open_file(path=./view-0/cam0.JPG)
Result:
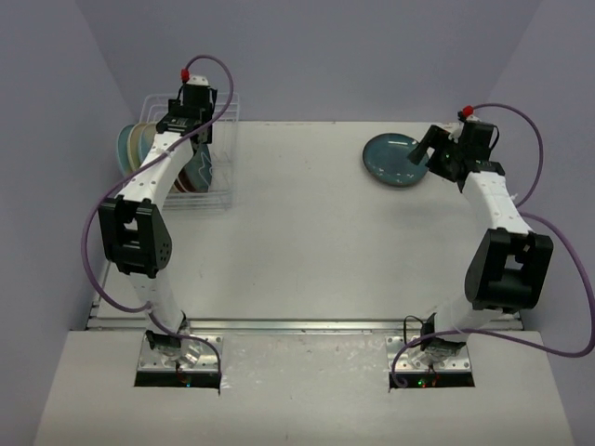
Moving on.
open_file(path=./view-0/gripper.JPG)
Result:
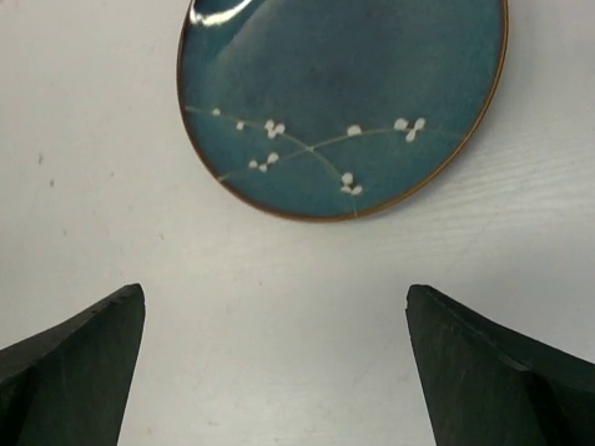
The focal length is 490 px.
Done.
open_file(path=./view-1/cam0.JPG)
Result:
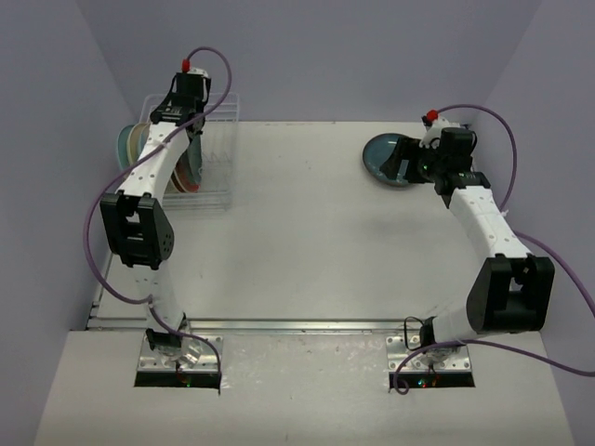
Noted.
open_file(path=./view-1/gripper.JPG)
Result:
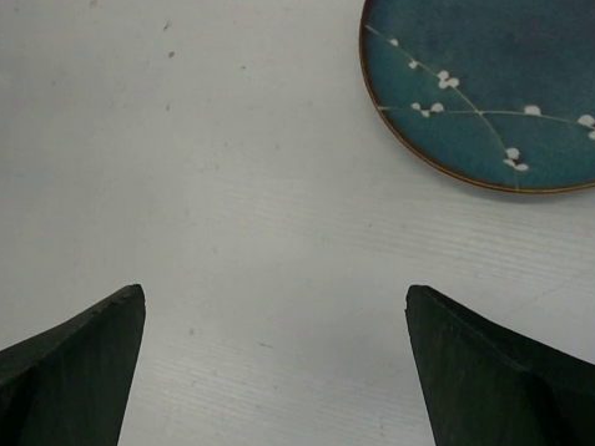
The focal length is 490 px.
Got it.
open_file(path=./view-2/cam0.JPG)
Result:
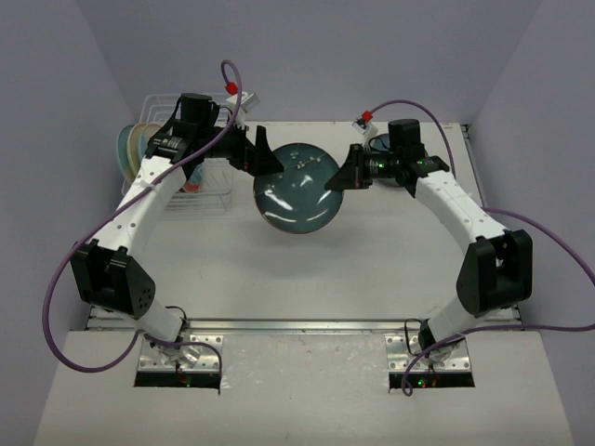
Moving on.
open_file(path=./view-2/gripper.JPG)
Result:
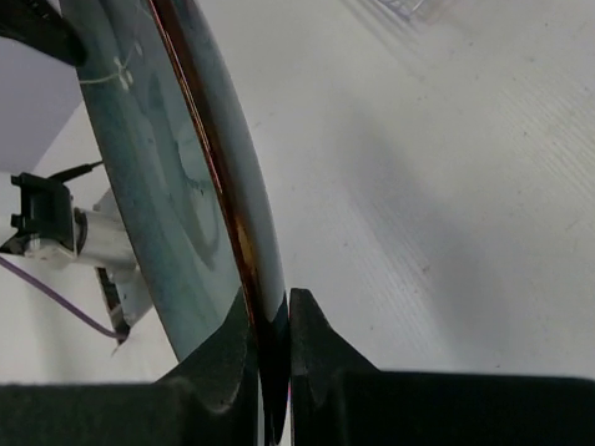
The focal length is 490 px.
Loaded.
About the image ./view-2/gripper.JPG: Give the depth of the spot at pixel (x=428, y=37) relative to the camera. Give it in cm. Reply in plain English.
Maybe 42.4 cm.
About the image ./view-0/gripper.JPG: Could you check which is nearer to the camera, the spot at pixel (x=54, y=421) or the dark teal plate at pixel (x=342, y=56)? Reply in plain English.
It's the spot at pixel (x=54, y=421).
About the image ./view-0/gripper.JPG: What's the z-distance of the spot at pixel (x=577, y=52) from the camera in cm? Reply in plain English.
The depth is 27.7 cm.
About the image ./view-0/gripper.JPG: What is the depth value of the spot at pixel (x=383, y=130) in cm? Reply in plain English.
30.4 cm, roughly.
